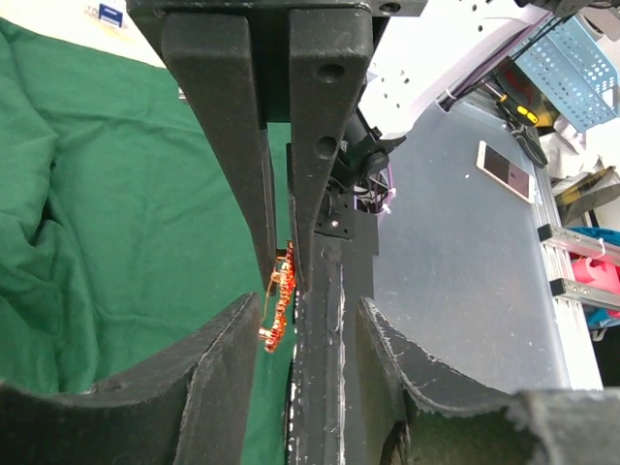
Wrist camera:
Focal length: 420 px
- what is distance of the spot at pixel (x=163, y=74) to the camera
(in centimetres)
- Around 55.9 centimetres.
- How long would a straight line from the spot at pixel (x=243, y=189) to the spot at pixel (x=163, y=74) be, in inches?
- Looks like 19.0 inches.
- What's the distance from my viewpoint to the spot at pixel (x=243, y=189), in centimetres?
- About 15.1 centimetres from the camera.
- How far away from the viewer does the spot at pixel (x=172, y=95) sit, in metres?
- 0.555 metres from the camera.
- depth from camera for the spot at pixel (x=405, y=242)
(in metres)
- Maybe 0.636 metres.
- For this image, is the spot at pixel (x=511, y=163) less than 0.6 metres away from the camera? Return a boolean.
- False
